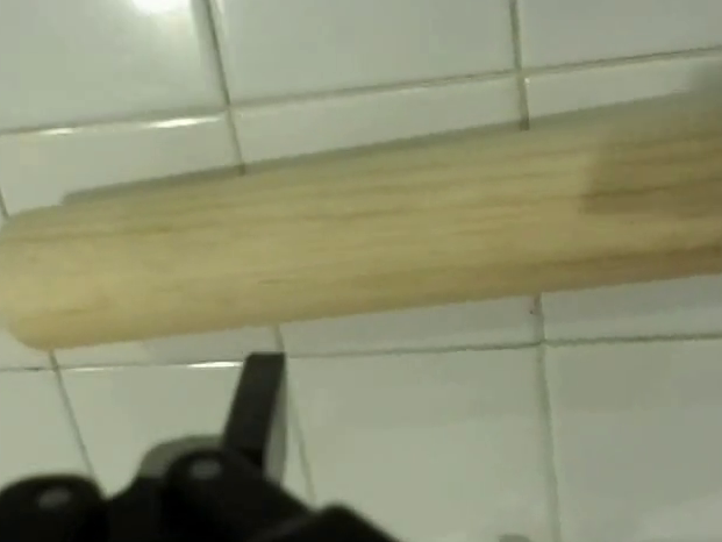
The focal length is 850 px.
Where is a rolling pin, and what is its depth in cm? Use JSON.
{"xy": [620, 194], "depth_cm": 26.7}
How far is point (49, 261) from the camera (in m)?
0.31
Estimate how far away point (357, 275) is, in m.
0.29
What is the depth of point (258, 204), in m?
0.30
